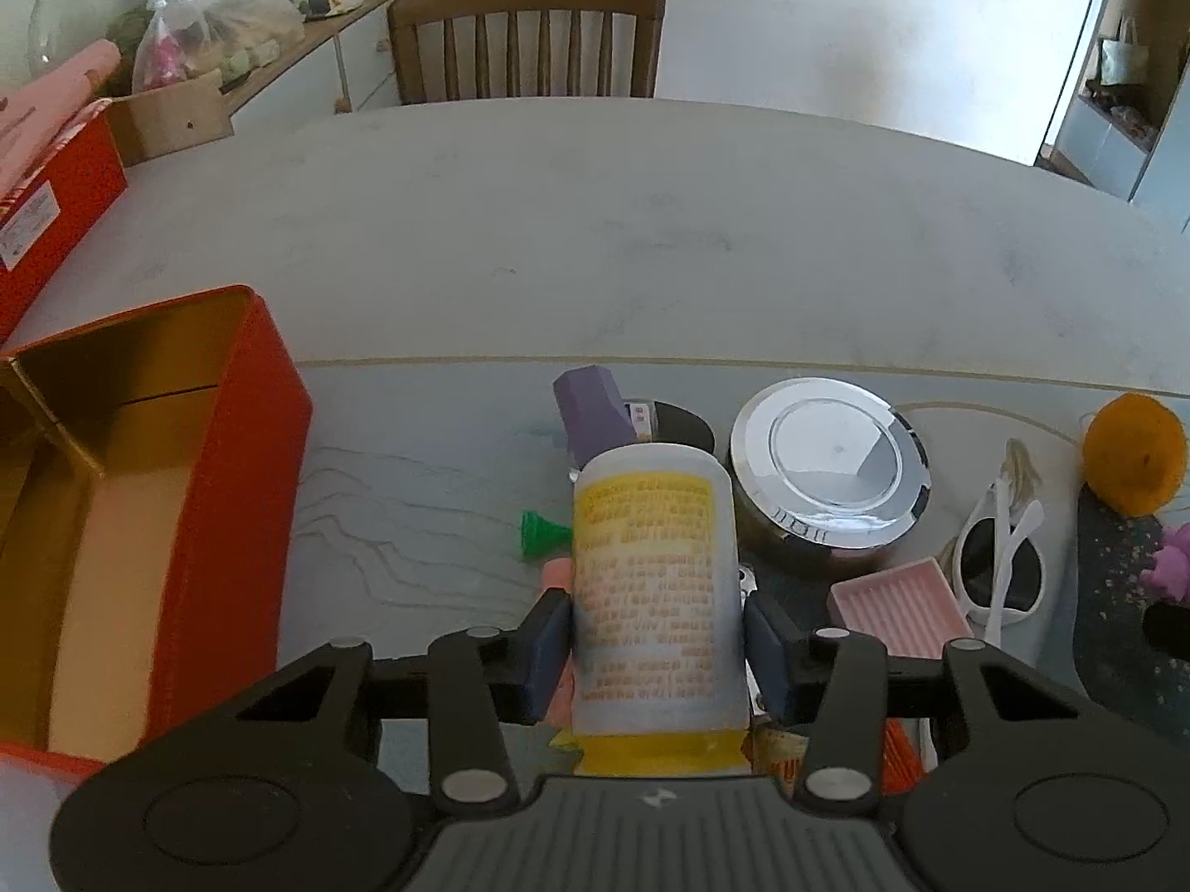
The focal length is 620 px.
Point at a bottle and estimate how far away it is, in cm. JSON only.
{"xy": [661, 705], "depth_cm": 11.2}
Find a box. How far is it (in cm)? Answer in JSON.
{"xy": [154, 431], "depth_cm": 22.3}
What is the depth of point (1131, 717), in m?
0.17
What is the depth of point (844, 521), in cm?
19.7
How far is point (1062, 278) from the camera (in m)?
0.34
